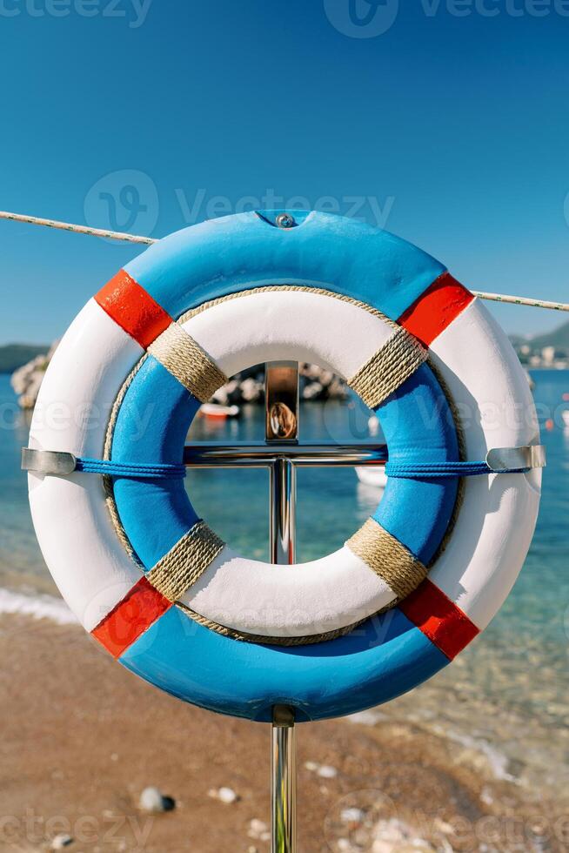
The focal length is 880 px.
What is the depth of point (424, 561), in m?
1.232
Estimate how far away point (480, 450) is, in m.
1.243
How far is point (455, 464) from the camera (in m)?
1.218
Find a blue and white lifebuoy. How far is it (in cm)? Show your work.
Position in the image: (227, 592)
Opposite edges: (251, 212), (314, 717)
Span in the image = √((314 − 251)² + (717 − 212)²) = 509 px
Actual span ≈ 70.5 cm
Depth = focal length × actual span / span in the image = 880 × 70.5 / 509 = 121.9 cm
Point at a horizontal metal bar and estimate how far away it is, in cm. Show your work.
Position in the image: (281, 453)
Opposite edges: (184, 456), (385, 454)
Span in the image = √((385 − 184)² + (456 − 454)²) = 201 px
Actual span ≈ 29.4 cm
Depth = focal length × actual span / span in the image = 880 × 29.4 / 201 = 128.7 cm
